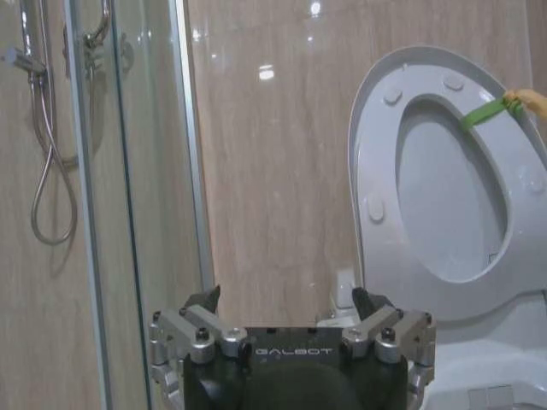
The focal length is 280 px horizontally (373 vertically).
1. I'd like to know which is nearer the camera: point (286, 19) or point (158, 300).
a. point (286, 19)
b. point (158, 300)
b
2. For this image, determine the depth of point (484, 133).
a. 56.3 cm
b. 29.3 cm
a
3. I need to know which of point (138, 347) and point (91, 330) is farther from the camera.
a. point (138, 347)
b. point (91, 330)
b
